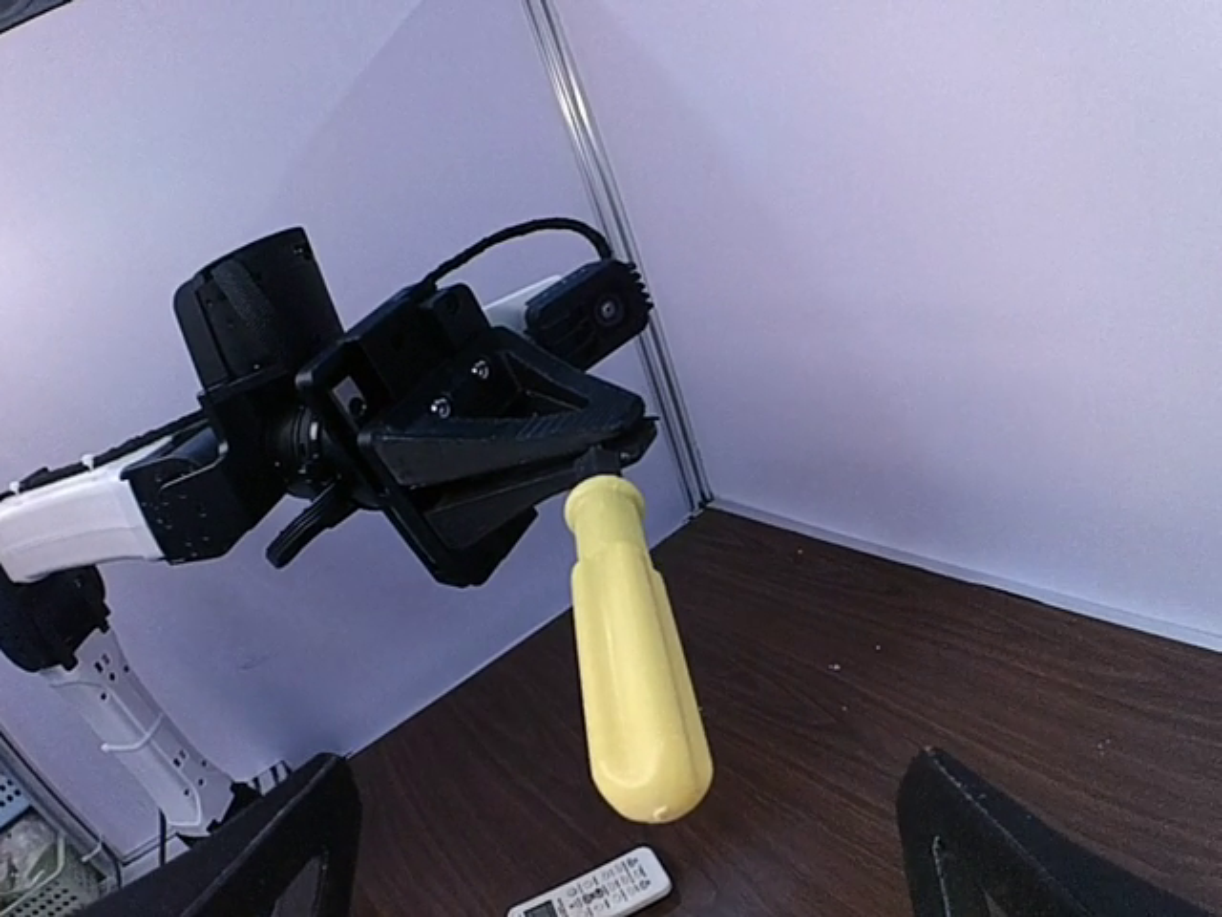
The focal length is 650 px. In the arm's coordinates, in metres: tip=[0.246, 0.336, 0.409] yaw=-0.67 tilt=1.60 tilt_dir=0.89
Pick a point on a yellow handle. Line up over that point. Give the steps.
Yellow handle: pixel (652, 765)
Spot straight below the gripper: (630, 801)
Offset right in the picture ≈ 0.006 m
Offset up in the picture ≈ -0.001 m
Picture right, in the arm's axes = (cos(yaw), sin(yaw)) = (cos(-0.67), sin(-0.67)) = (0.784, -0.621)
Picture up, in the arm's axes = (-sin(yaw), cos(yaw)) = (0.621, 0.784)
Move = offset right · picture right + offset up · picture up = 0.006 · (0.784, -0.621) + (-0.001) · (0.621, 0.784) = (0.004, -0.005) m
New position = tip + move = (0.246, 0.336) + (0.004, -0.005) = (0.250, 0.331) m
Distance to move = √(0.004² + (-0.005)²) = 0.006 m
Lined up before the move (within 0.02 m)? 0.006 < 0.02, so yes
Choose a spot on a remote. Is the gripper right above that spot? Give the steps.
Remote: pixel (634, 879)
Spot straight below the gripper: (630, 801)
Offset right in the picture ≈ -0.105 m
Offset up in the picture ≈ 0.214 m (measured parallel to the ground, though from here the point appears below the landing spot)
Picture right, in the arm's axes = (cos(yaw), sin(yaw)) = (cos(-0.67), sin(-0.67)) = (0.784, -0.621)
Picture up, in the arm's axes = (-sin(yaw), cos(yaw)) = (0.621, 0.784)
Move = offset right · picture right + offset up · picture up = -0.105 · (0.784, -0.621) + 0.214 · (0.621, 0.784) = (0.051, 0.233) m
New position = tip + move = (0.246, 0.336) + (0.051, 0.233) = (0.297, 0.569) m
Distance to move = √(0.051² + 0.233²) = 0.239 m
Lined up (within 0.02 m)? 0.239 ≥ 0.02, so no
